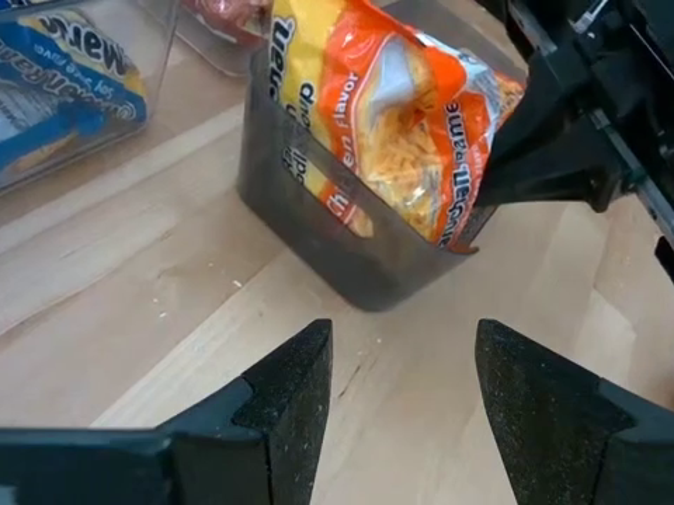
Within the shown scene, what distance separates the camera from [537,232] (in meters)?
0.361

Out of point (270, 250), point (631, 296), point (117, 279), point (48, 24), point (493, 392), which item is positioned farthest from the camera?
point (631, 296)

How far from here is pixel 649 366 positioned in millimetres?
325

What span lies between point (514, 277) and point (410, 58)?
0.205 m

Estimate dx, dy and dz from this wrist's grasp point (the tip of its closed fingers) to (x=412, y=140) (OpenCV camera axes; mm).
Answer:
(15, -66, 76)

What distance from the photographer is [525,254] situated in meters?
0.341

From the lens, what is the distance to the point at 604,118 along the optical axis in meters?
0.194

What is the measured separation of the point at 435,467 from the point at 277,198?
0.528 ft

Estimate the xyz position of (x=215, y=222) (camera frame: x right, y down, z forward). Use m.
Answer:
(-0.067, -0.017, 0.256)

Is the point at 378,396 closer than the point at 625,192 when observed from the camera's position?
No

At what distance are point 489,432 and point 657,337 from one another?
0.200 m

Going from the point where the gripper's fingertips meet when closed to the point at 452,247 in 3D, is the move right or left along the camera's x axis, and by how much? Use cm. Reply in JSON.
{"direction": "right", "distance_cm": 3.8}

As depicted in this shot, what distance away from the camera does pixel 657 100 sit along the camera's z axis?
0.182m

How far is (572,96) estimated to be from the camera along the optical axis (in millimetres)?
198

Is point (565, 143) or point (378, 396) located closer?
point (565, 143)

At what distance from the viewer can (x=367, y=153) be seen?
18.1 cm

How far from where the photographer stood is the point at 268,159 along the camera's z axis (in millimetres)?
225

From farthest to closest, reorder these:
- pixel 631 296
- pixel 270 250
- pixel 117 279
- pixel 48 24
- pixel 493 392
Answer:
1. pixel 631 296
2. pixel 270 250
3. pixel 117 279
4. pixel 48 24
5. pixel 493 392

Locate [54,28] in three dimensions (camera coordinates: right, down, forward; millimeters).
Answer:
(-111, -88, 183)

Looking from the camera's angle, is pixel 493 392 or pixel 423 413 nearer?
pixel 493 392

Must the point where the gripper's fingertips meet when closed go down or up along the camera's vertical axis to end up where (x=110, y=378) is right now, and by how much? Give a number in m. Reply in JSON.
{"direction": "down", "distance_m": 0.033}

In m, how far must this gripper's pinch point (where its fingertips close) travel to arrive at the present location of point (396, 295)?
0.135

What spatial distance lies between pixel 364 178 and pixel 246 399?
0.133 metres

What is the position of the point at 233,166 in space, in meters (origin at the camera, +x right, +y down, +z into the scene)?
(-0.063, -0.053, 0.283)

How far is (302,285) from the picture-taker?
0.837 ft

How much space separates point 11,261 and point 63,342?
0.045 metres

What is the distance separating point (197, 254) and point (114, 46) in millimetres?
107
